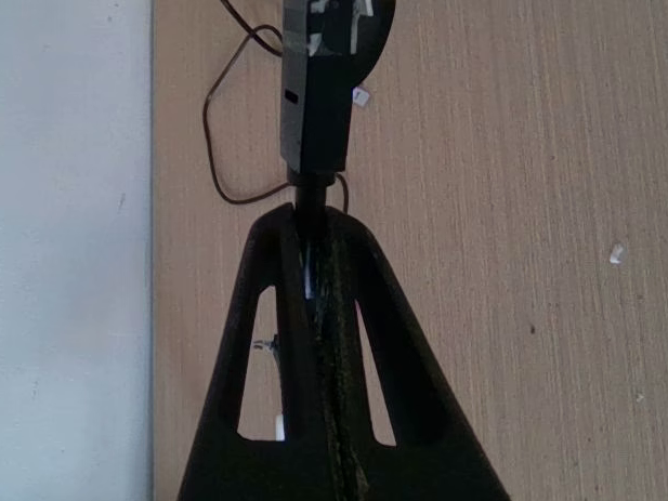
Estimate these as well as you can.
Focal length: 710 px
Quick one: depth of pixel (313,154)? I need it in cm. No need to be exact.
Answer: It's 11 cm away.
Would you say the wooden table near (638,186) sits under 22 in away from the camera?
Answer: Yep
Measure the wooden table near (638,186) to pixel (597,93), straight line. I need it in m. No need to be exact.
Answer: Roughly 0.06 m.
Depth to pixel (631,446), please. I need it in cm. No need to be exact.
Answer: The depth is 41 cm.
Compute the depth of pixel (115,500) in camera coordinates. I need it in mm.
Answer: Its depth is about 569 mm.
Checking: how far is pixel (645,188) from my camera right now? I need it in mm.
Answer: Looks like 424 mm.
